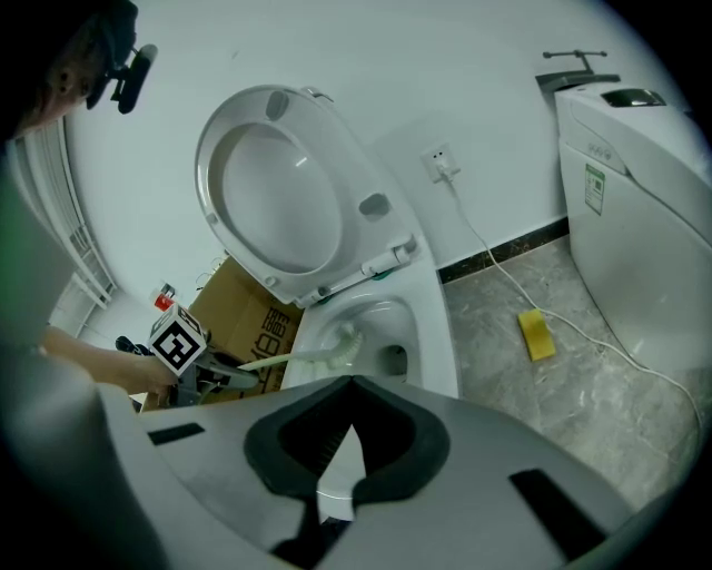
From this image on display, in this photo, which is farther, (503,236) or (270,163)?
(503,236)

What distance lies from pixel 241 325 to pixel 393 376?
437mm

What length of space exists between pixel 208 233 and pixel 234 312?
47.7 cm

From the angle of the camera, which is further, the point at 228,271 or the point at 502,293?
the point at 502,293

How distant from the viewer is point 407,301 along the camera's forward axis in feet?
0.836

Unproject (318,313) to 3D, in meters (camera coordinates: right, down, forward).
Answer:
(-0.094, 0.058, 0.410)

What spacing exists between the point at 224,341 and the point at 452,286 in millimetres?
787

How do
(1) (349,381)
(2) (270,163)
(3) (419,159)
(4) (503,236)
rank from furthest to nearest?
(4) (503,236) > (3) (419,159) > (2) (270,163) > (1) (349,381)

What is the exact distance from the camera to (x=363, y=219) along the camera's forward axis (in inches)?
9.51

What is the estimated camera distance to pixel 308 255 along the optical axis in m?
0.325

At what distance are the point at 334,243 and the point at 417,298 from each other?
0.165 metres

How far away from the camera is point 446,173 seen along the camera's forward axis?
1.169 ft

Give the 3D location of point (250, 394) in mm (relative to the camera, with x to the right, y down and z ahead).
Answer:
(-272, 270, 349)

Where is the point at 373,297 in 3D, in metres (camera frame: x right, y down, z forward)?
(0.033, 0.015, 0.326)

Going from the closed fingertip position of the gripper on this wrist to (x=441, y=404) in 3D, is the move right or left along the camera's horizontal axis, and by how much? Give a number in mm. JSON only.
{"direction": "right", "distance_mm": 48}

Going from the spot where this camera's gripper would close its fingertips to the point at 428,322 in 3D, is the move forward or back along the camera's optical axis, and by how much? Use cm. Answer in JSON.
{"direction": "forward", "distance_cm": 10.5}

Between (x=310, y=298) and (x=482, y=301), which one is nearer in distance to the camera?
(x=310, y=298)

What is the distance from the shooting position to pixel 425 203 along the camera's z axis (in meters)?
0.437

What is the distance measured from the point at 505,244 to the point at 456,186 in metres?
0.302

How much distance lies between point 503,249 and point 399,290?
0.538m

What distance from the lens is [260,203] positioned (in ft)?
0.867

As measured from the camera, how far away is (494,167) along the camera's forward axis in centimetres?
32.2

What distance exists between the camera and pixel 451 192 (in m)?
0.400

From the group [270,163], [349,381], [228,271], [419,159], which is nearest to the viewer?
[349,381]

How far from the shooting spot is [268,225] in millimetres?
295

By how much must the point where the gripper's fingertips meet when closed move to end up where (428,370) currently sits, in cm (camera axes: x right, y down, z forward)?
(9.1, 4.0, 6.9)

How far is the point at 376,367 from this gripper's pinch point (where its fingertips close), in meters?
0.365
